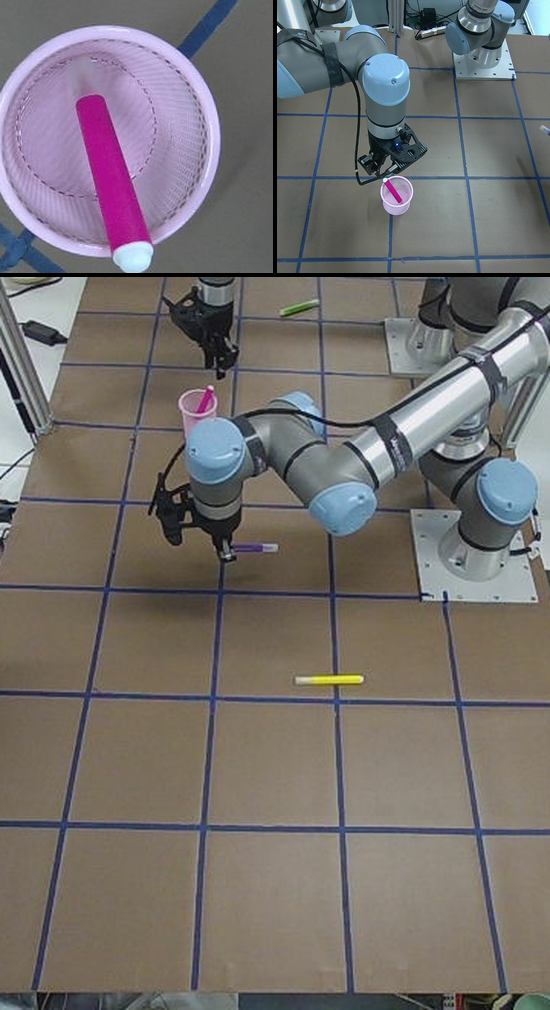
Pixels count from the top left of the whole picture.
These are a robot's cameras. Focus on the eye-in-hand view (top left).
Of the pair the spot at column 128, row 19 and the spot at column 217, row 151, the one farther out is the spot at column 128, row 19.
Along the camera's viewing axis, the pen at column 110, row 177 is 0.217 metres out.
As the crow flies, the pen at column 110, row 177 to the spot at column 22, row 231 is 0.110 metres.
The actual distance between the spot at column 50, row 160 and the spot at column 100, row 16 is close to 0.085 metres.
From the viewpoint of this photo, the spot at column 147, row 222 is 0.241 metres away.
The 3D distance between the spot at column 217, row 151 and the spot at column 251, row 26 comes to 0.127 metres.
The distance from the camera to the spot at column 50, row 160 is 0.296 metres.
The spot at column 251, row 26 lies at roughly 0.318 metres from the camera.
